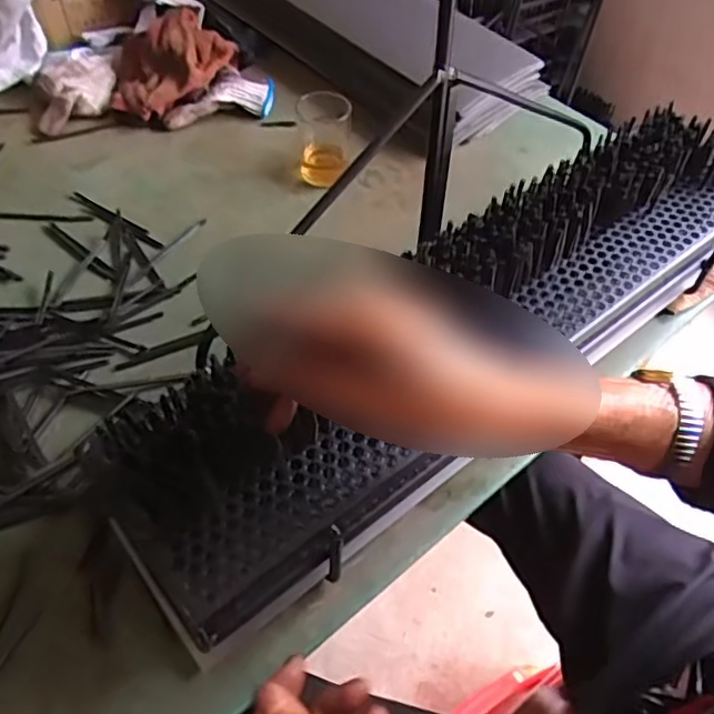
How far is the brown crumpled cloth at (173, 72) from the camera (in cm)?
78.7
